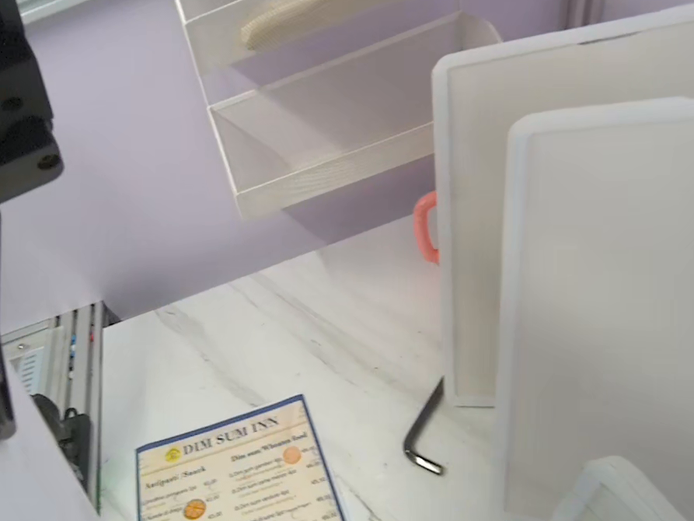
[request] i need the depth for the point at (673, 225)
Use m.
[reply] 0.363 m
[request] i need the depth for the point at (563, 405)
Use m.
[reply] 0.419 m
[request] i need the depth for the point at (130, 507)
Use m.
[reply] 0.498 m
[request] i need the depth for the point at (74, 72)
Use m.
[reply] 0.577 m
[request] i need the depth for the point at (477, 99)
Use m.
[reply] 0.442 m
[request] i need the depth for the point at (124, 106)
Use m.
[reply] 0.618 m
